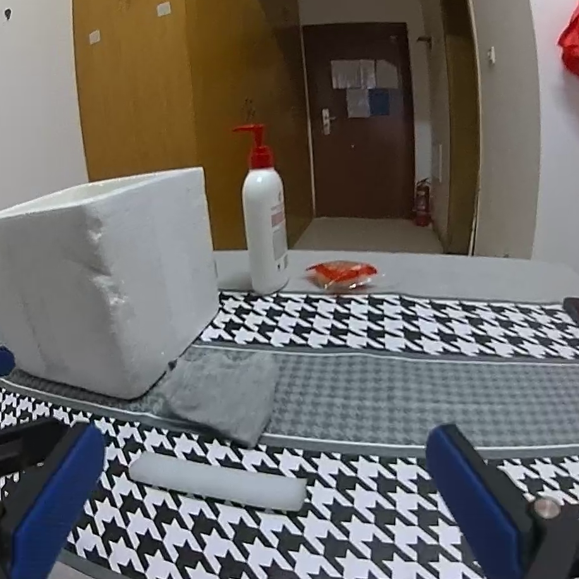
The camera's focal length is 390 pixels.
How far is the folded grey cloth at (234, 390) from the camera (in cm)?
28.5
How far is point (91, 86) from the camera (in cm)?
137.5
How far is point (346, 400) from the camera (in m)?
0.279
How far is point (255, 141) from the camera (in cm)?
41.0
